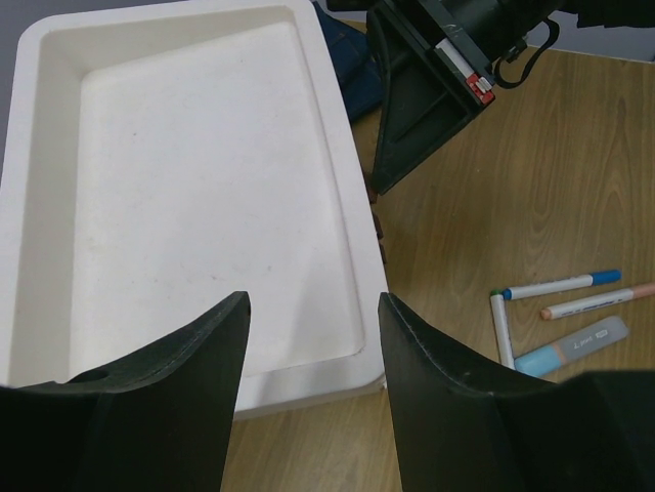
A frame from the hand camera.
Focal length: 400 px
**Question:** gripper to the blue-capped marker at column 562, row 285: go left or go right?
**Answer:** right

**Question:** How far apart are the fingertips and the orange-capped marker at column 598, row 301? In cm, please. Roughly is fine. Say it as you would aloud.
**Answer:** thirty-nine centimetres

**Question:** How far forward until the jaws are level with the blue-capped marker at column 562, row 285? In cm, please. Roughly is fine. Say it as you would aloud.
**Answer:** sixteen centimetres

